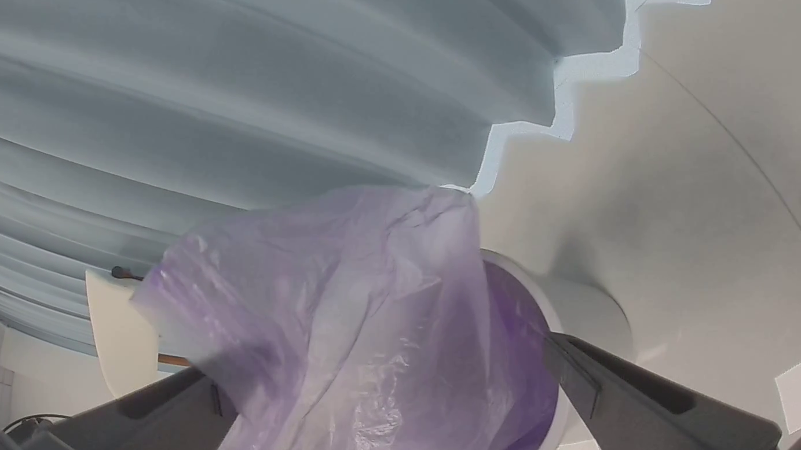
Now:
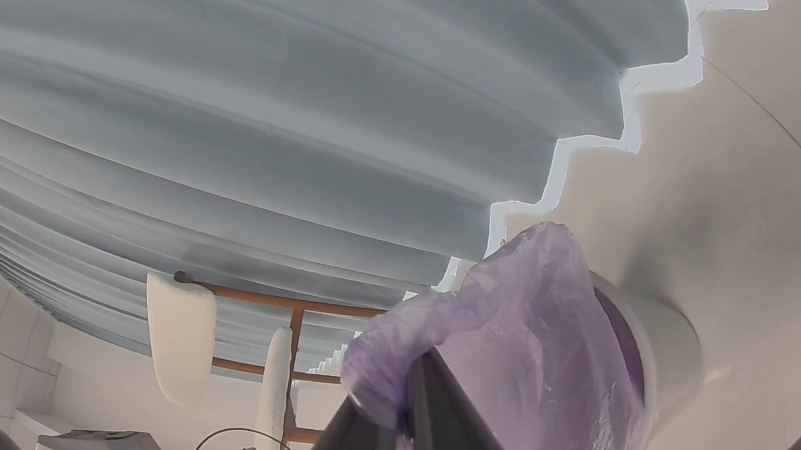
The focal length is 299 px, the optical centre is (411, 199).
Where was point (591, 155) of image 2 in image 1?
[525, 141]
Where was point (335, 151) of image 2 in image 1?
[267, 138]
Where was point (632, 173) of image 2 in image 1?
[563, 159]
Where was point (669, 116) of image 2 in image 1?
[602, 105]
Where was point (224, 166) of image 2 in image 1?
[155, 155]
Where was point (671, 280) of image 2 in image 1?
[600, 264]
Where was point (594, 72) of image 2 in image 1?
[527, 60]
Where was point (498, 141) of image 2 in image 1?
[432, 127]
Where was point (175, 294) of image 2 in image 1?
[113, 290]
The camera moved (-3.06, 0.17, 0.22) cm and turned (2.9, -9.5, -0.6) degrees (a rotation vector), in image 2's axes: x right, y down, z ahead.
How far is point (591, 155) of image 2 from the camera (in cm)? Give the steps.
Same point in image 1: (525, 141)
Lens distortion: too large to triangulate
Depth ≈ 50.7 cm
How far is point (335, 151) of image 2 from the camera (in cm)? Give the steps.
Same point in image 1: (267, 138)
Lens distortion: too large to triangulate
Depth ≈ 56.6 cm
